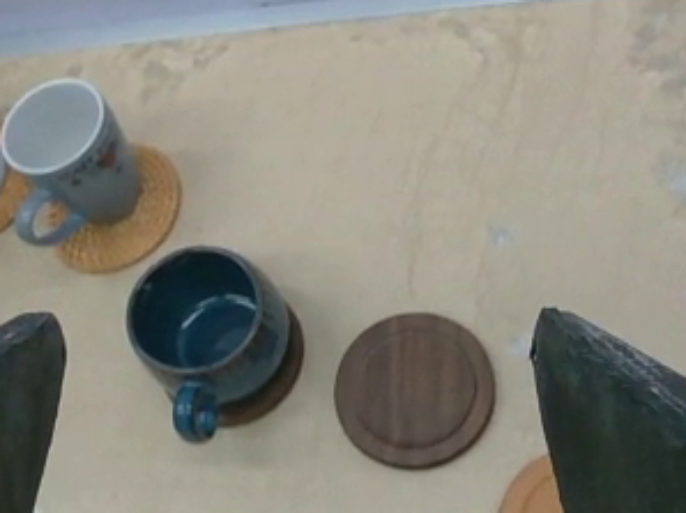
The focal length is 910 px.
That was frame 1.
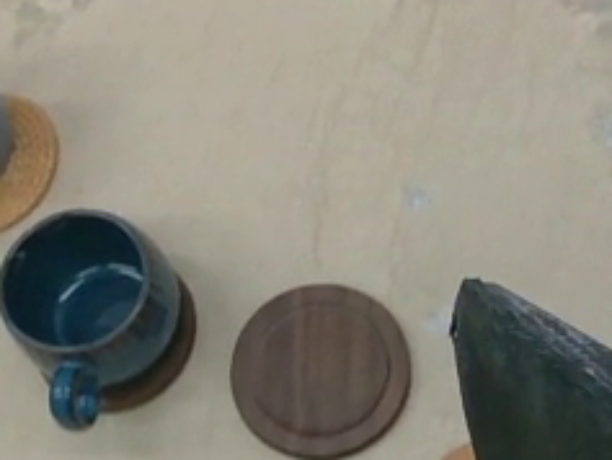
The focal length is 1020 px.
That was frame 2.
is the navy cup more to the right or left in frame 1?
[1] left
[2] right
1
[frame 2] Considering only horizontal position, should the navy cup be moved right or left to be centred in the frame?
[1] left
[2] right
2
